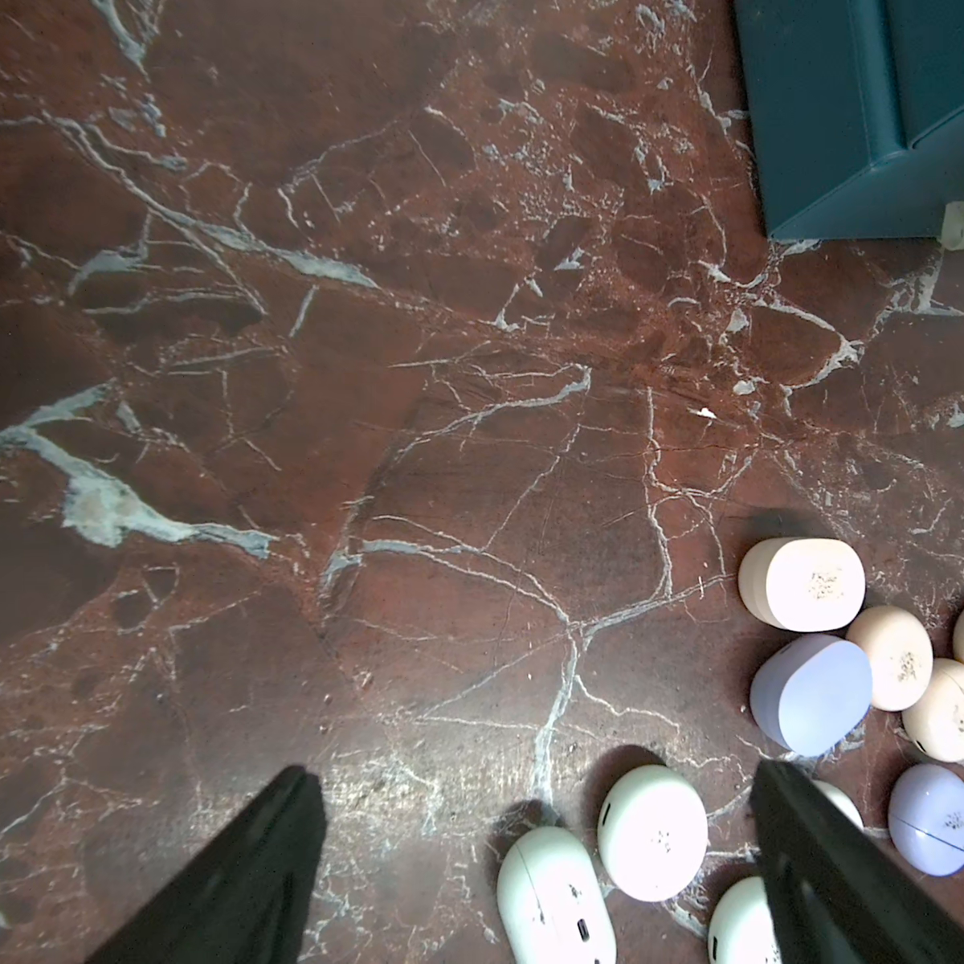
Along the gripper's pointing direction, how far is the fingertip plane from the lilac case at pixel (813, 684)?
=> 4.7 in more.
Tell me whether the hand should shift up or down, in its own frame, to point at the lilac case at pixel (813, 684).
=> Move the gripper down.
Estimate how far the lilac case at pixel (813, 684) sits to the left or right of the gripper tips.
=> 5.1 in right or so.
